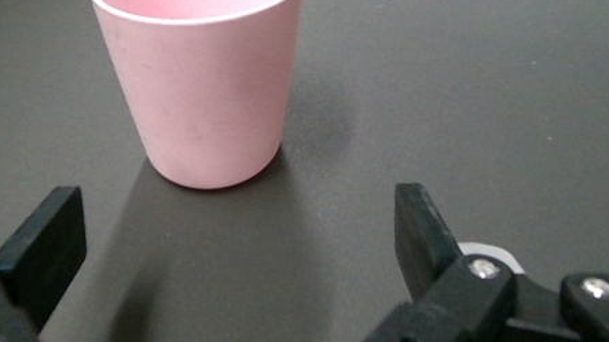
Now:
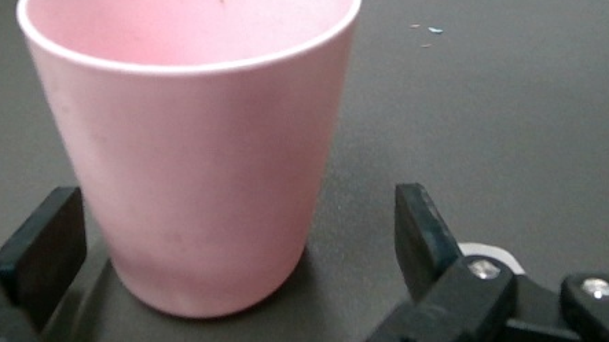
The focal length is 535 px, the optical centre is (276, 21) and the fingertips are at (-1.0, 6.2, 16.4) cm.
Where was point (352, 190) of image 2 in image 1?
[315, 112]
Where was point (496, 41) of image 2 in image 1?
[437, 2]
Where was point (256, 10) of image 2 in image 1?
out of view
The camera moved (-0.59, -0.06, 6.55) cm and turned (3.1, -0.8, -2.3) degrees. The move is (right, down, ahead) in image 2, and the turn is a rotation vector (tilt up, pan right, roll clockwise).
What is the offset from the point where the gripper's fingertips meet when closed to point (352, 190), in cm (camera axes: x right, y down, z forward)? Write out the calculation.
Same point in image 1: (315, 112)
Lens distortion: small
Corrected for the turn = (315, 112) rotated by (-3.1, 0.8, 2.3) degrees = (319, 144)
Disparity in y = 144 - 190 = -46 px
Pixels from centre = 144 - 21 = 123 px
Depth = (focal length × move down - pixels from centre × move ahead) / disparity = (535 × (-0.06) - 123 × 6.55) / (-46) = (-32.1 - 805.65) / (-46) = -837.75 / (-46) = 18.2 cm
Right of the camera = (x - centre x) × depth / focal length = (352 - 276) × 18.2 / 535 = 2.6 cm
Down from the camera = (y - centre y) × depth / focal length = (190 - 21) × 18.2 / 535 = 5.7 cm
Offset = (right, down, depth) - fingertips = (2.6, 5.7, 18.2) - (-1.0, 6.2, 16.4) = (3.6, -0.5, 1.8) cm
Would the fingertips close on that exact spot? no
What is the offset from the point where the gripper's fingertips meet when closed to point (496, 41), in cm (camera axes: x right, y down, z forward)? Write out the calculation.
Same point in image 1: (437, 2)
Lens distortion: small
Corrected for the turn = (437, 2) rotated by (-3.1, 0.8, 2.3) degrees = (445, 38)
Disparity in x = 445 - 496 = -51 px
Pixels from centre = 445 - 276 = 169 px
Depth = (focal length × move right - pixels from centre × move ahead) / disparity = (535 × (-0.59) - 169 × 6.55) / (-51) = (-315.65 - 1106.95) / (-51) = -1422.6 / (-51) = 27.9 cm
Right of the camera = (x - centre x) × depth / focal length = (496 - 276) × 27.9 / 535 = 11.5 cm
Down from the camera = (y - centre y) × depth / focal length = (41 - 21) × 27.9 / 535 = 1.0 cm
Offset = (right, down, depth) - fingertips = (11.5, 1.0, 27.9) - (-1.0, 6.2, 16.4) = (12.5, -5.2, 11.5) cm
Would the fingertips close on that exact spot? no
